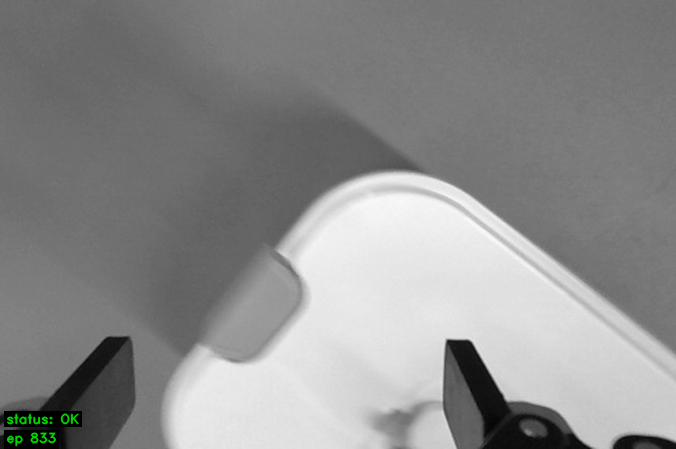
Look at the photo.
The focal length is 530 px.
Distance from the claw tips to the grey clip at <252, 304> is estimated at 112 millimetres.
